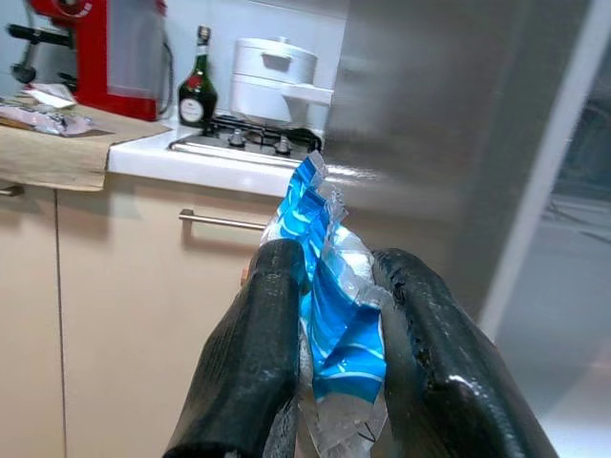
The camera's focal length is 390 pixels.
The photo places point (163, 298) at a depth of 61 cm.
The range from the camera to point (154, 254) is 59 cm.
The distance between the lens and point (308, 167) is 14 cm.
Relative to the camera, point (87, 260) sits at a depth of 58 cm.
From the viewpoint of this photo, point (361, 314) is 7 cm away.
